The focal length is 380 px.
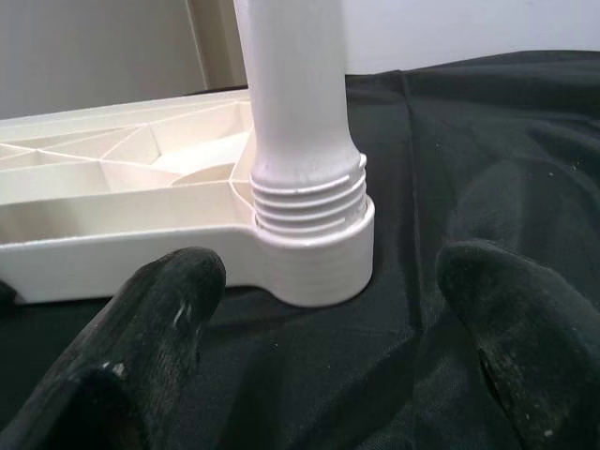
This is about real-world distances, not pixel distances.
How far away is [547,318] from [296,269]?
0.288 ft

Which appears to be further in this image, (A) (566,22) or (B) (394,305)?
(A) (566,22)

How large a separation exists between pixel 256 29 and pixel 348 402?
0.114 metres

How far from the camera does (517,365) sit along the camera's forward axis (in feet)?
0.226

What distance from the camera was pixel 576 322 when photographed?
6.1 cm

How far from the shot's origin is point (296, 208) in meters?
0.128

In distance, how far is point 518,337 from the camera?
6.8 centimetres

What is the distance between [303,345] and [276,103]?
84mm

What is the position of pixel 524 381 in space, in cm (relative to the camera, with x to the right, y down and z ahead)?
(4.0, 2.9, 6.8)

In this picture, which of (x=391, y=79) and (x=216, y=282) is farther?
(x=391, y=79)

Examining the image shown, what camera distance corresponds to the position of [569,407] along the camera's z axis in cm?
6.0

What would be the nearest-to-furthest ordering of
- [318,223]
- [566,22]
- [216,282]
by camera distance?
[216,282], [318,223], [566,22]

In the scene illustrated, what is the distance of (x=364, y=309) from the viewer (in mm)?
149

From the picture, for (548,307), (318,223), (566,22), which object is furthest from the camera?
(566,22)

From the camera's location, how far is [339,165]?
12.7 centimetres

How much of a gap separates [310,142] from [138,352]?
83 mm

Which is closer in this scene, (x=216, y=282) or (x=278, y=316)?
(x=216, y=282)

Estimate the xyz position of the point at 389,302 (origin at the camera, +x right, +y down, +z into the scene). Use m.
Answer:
(0.036, 0.033, 0.151)

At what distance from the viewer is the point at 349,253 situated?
13.9 centimetres

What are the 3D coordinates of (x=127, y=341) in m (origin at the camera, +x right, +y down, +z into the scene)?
(-0.027, 0.019, 0.060)

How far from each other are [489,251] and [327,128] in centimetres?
6.4

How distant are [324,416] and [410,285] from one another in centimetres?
6.8

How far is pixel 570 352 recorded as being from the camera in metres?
0.059
